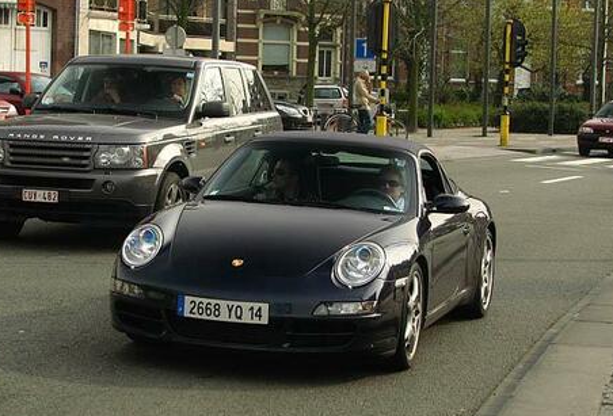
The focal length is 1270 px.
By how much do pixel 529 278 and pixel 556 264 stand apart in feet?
3.59

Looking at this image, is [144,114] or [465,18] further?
[465,18]

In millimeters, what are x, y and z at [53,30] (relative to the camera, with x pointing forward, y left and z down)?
(50200, 10001, -7025)

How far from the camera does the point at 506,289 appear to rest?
10.9 meters

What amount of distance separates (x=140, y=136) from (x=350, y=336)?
525 cm

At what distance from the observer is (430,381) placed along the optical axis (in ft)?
23.7

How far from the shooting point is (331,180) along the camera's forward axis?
817 cm

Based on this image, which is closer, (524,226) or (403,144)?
(403,144)

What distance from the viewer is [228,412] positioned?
6210mm

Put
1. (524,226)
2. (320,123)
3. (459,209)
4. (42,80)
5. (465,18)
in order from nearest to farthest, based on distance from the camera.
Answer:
(459,209), (524,226), (42,80), (320,123), (465,18)

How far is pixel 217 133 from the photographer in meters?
13.2

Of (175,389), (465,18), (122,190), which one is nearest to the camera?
(175,389)

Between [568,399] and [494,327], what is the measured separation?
2.43 metres

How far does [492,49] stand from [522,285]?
5965cm

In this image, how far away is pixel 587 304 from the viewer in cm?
1002

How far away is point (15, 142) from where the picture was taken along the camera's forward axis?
38.2 ft

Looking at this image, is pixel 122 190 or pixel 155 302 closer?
pixel 155 302

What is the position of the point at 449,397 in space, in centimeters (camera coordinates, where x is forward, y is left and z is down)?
(683, -76, 101)

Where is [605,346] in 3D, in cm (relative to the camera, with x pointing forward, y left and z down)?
(813, -190, 88)

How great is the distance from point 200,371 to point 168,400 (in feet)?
2.23

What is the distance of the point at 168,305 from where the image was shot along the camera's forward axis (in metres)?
6.91

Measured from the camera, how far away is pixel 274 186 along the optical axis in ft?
26.7

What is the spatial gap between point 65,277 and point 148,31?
67.0 meters
